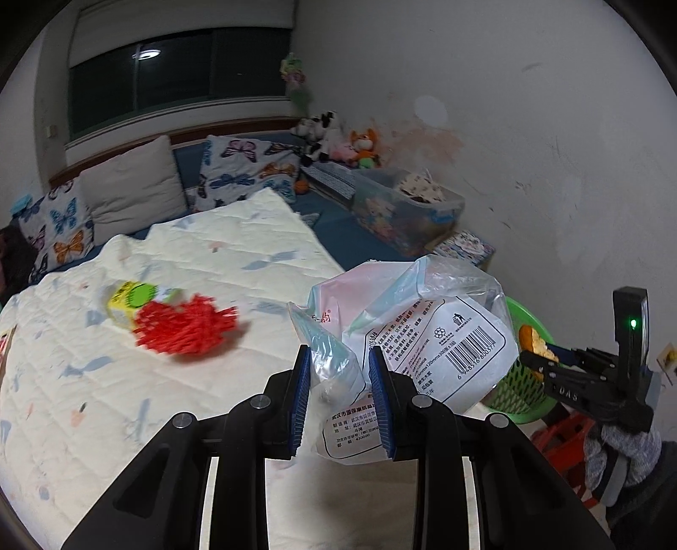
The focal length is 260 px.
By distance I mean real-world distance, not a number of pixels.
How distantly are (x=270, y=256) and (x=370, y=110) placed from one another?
129.3 cm

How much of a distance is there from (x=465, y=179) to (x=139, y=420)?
3.950 feet

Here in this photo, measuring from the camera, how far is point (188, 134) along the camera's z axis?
130.3 cm

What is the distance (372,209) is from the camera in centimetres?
106.7

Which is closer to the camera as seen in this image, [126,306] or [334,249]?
[126,306]

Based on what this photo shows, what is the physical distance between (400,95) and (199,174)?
1.19 meters

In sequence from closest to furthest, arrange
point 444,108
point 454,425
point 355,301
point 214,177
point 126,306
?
1. point 454,425
2. point 355,301
3. point 126,306
4. point 444,108
5. point 214,177

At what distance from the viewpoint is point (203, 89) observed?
151.7cm

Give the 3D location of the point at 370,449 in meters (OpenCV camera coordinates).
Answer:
(0.015, 0.076, 0.105)

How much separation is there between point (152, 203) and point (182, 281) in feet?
3.79

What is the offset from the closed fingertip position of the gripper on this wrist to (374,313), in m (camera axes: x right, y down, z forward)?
(0.022, -0.019, 0.025)

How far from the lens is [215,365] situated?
244 millimetres

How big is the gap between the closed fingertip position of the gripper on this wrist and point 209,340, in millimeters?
162

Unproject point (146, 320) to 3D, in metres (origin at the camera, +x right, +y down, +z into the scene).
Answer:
(-0.182, 0.031, 0.199)

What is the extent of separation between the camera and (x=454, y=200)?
0.90m

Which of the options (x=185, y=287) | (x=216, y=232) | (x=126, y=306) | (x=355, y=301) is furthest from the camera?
(x=216, y=232)

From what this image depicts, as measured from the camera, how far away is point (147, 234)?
1.07 metres

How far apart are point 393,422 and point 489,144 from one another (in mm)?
1087

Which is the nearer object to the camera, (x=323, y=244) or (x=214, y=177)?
(x=323, y=244)

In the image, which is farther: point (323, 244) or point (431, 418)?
point (323, 244)

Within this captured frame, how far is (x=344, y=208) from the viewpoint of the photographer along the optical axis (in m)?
1.34

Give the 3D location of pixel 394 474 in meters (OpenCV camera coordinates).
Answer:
(0.048, 0.159, 0.177)

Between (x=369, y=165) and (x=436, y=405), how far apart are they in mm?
1414

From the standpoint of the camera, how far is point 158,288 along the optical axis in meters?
0.26

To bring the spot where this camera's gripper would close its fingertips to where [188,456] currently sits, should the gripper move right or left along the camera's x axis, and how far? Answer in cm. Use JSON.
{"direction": "left", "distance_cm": 3.9}

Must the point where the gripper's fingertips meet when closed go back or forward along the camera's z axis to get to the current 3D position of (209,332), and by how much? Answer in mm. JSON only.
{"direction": "forward", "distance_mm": 100}

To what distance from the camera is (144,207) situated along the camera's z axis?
3.494ft
